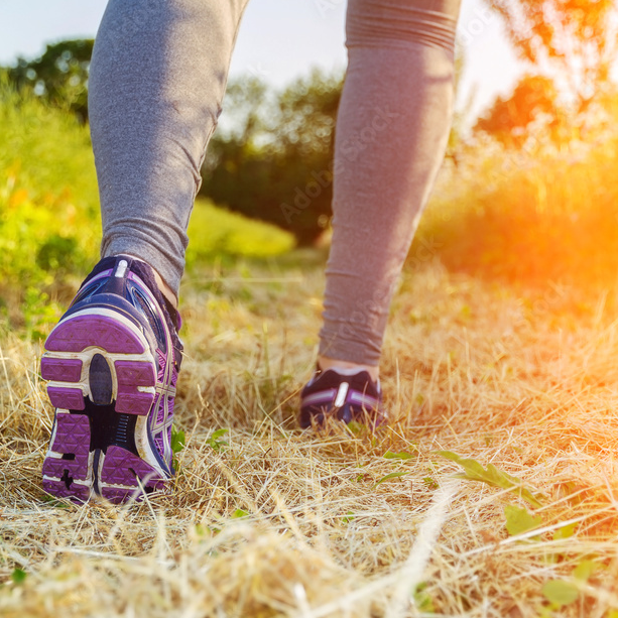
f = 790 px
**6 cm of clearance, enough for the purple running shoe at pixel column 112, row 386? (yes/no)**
No

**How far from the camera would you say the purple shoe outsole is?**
Approx. 60.6 cm

